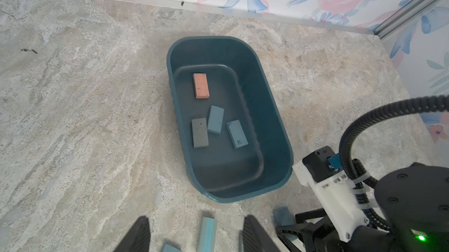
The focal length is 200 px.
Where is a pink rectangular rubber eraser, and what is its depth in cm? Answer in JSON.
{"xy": [200, 82], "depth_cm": 36.0}
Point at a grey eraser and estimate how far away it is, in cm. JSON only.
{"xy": [216, 112], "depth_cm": 34.7}
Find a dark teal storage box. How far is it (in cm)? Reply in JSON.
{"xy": [230, 174], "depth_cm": 32.3}
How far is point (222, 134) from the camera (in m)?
0.346
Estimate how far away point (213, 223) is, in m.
0.280
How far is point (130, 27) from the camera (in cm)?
38.3
